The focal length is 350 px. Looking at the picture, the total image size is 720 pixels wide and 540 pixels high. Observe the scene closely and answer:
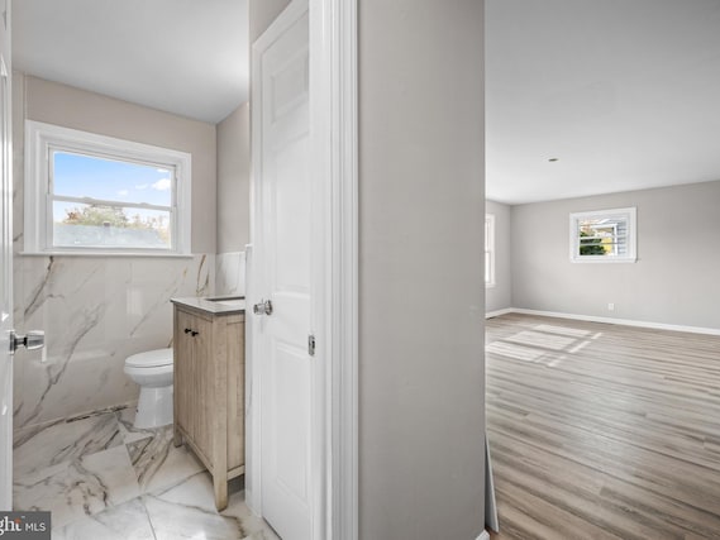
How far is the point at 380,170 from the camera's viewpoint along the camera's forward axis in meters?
1.00

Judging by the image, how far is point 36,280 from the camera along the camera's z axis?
2493 mm

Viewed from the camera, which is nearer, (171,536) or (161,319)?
(171,536)

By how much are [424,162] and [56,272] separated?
284cm

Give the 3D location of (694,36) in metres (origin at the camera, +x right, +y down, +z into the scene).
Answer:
(2.03, -1.42, 2.07)

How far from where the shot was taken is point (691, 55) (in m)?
2.24

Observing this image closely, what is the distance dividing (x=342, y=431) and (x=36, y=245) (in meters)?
2.79

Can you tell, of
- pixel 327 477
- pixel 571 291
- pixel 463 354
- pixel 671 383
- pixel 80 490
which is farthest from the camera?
pixel 571 291

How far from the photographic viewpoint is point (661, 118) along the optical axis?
3204 millimetres

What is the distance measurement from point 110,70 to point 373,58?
2381mm

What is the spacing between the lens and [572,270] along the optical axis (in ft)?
22.8

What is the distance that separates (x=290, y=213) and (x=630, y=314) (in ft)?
23.5

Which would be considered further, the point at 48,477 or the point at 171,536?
the point at 48,477

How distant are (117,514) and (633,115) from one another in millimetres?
4711

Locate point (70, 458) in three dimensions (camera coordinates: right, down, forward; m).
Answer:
(-1.69, 1.10, 2.08)

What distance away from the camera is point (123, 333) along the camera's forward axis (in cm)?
284

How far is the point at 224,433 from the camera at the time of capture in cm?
166

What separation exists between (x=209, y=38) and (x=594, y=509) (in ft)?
10.7

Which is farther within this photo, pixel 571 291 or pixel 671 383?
pixel 571 291

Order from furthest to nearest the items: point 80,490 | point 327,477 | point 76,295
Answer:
point 76,295
point 80,490
point 327,477

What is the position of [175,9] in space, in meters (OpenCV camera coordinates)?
(-0.98, -1.38, 1.87)

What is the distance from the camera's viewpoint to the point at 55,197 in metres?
2.64

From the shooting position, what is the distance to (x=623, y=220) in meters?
6.33
